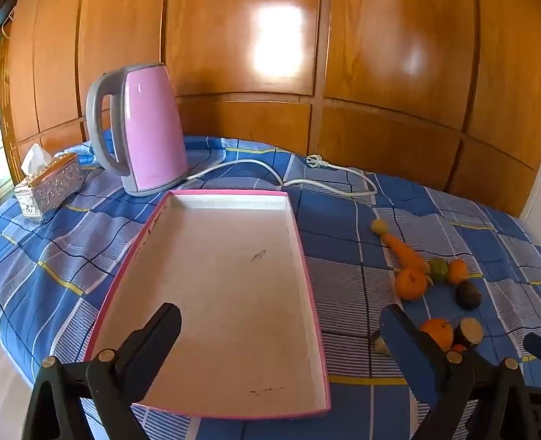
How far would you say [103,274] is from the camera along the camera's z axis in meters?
0.233

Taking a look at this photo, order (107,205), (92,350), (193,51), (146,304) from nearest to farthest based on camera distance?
1. (92,350)
2. (146,304)
3. (107,205)
4. (193,51)

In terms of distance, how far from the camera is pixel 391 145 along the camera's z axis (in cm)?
48.8

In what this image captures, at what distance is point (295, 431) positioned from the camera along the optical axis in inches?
4.68

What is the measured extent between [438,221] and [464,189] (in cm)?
28.1

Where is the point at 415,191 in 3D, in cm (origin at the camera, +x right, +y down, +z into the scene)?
(31.5, -6.6, 45.1)

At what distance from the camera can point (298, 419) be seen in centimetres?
12.7

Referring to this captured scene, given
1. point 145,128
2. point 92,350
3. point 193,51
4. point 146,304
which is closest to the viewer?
point 92,350

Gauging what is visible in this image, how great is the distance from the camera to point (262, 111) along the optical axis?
1.656ft

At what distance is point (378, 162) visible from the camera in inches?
20.32

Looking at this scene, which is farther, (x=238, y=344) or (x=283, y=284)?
(x=283, y=284)

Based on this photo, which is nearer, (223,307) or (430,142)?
(223,307)

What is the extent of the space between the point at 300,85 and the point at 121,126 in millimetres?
366

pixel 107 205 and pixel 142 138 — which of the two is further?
pixel 107 205

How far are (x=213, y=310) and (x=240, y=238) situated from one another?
11.2cm

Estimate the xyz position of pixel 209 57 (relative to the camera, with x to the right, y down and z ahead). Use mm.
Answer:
(-145, -379, 447)

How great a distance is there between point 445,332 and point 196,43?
67.5cm

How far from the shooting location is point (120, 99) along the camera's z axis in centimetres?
29.4

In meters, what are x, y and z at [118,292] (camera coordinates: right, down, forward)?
(-0.149, 0.067, 0.190)

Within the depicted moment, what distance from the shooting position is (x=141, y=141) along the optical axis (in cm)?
34.5

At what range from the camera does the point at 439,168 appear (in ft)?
1.589

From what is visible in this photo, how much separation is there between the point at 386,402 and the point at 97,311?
28.5cm

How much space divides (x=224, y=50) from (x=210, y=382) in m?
0.588
